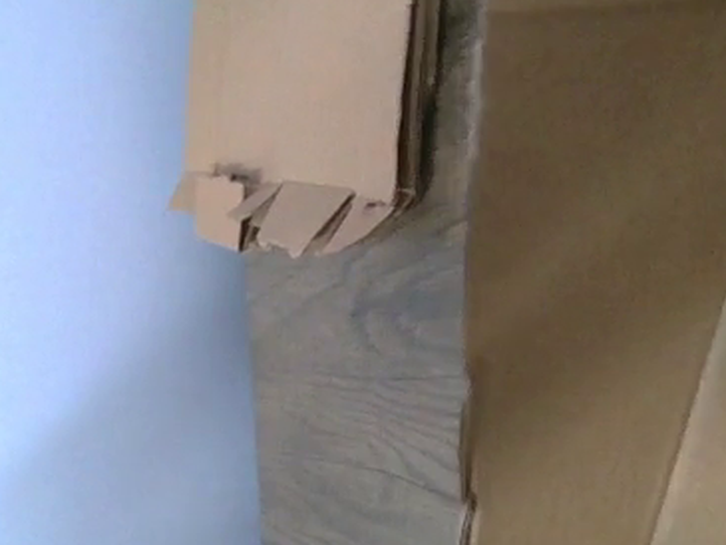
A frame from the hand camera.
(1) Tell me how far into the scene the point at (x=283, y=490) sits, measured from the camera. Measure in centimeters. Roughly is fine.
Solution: 62 centimeters
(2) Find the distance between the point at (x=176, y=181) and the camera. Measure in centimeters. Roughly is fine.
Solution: 72 centimeters
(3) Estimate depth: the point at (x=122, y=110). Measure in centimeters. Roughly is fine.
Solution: 71 centimeters
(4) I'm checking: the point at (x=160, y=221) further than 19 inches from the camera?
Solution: Yes
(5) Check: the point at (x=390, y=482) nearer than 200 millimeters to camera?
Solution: No
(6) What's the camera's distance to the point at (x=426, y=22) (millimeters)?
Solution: 395 millimeters
